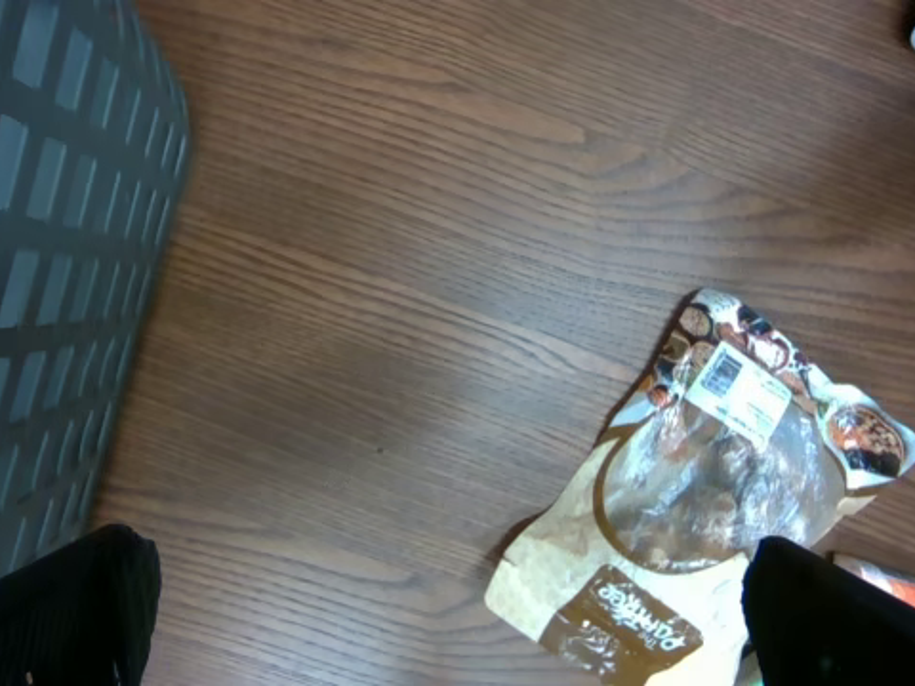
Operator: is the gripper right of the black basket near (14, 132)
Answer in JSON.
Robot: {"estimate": true}
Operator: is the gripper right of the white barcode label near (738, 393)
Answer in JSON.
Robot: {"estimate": false}
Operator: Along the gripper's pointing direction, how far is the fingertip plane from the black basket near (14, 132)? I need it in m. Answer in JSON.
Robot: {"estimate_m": 0.119}
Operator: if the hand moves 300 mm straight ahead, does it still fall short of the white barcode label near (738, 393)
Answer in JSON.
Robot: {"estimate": false}
